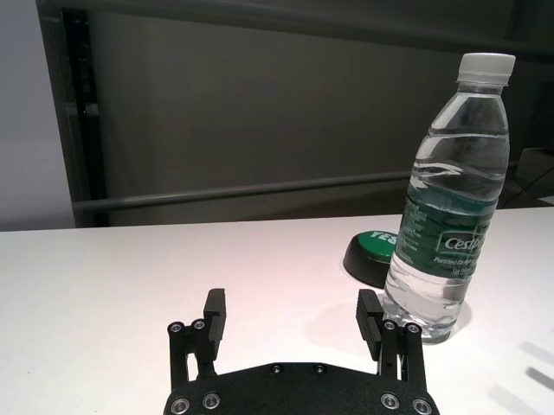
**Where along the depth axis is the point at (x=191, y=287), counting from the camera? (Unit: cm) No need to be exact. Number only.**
35

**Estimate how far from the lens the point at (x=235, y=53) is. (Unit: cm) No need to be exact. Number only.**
84

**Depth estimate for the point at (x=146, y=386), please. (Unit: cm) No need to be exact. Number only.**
24

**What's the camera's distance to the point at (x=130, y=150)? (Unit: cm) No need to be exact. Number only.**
85

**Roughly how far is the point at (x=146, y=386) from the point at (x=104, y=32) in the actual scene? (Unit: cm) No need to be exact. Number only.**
76

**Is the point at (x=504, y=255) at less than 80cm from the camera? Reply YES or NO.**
YES

